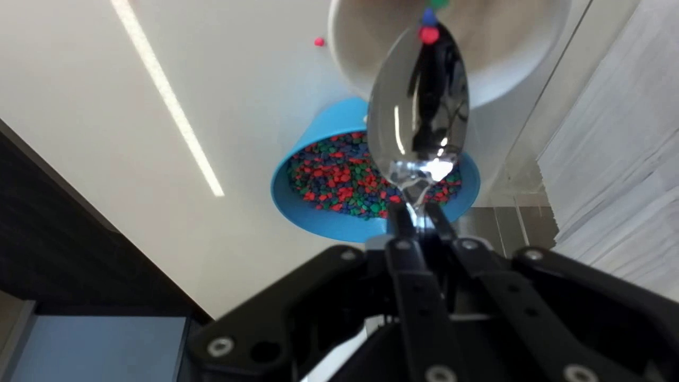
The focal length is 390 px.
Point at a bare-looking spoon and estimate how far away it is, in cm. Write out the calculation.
Location: (418, 107)
Edge pixels: (368, 118), (465, 132)
Span in pixels = sqrt((465 - 368)^2 + (132 - 118)^2) = 98 px
Actual span ≈ 3.9 cm
Depth = focal length * actual span / span in pixels = 390 * 3.9 / 98 = 15.5 cm
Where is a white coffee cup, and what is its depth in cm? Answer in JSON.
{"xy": [505, 31], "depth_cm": 17.0}
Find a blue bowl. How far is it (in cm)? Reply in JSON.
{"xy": [338, 121], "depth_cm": 28.3}
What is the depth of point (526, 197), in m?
0.452
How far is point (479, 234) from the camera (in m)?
0.450
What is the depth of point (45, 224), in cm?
255.1
